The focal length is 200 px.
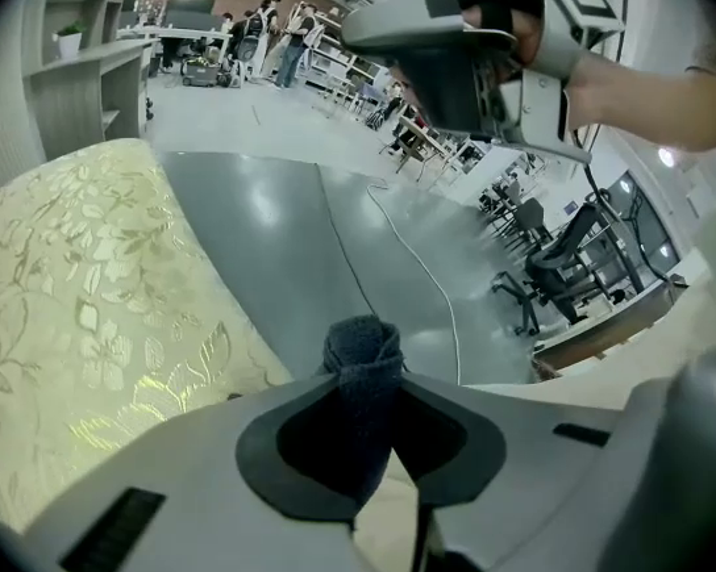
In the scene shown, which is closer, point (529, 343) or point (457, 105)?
point (457, 105)

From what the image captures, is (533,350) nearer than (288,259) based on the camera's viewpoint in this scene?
No

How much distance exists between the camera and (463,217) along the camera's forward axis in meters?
2.123

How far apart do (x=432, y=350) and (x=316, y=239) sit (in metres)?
0.648

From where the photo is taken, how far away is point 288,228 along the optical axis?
723 millimetres

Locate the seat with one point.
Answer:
(76, 300)

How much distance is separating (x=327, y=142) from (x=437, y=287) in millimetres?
2283

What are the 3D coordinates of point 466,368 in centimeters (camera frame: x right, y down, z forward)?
(49.7, 38.8, 81.2)

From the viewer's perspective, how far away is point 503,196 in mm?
3238

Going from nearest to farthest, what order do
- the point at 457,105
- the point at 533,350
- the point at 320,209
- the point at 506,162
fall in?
the point at 457,105 → the point at 320,209 → the point at 533,350 → the point at 506,162

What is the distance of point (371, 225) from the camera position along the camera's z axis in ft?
3.304

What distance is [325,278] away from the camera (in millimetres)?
692

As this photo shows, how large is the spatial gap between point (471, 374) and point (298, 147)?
2.365 m

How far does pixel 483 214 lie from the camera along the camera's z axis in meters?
3.054

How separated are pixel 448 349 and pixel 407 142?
3106mm

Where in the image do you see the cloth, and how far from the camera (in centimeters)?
[362,346], 9.3 centimeters

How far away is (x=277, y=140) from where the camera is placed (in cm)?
164.6

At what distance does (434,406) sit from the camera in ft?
0.231

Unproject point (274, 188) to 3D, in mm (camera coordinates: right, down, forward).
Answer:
(-373, -429, 789)
